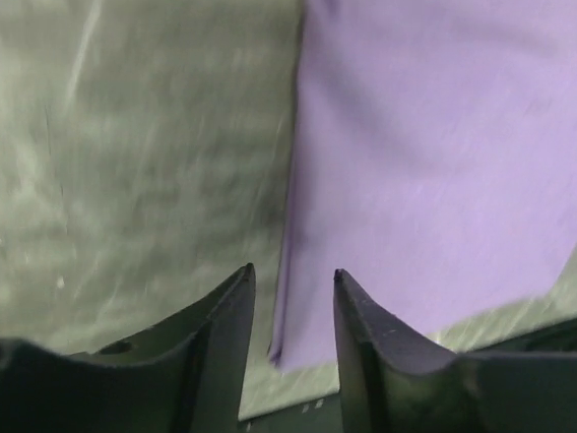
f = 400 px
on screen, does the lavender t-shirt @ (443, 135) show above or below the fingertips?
above
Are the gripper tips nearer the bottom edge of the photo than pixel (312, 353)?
no
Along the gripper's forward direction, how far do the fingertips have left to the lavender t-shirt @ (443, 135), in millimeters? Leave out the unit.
83
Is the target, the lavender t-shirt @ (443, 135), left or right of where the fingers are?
right
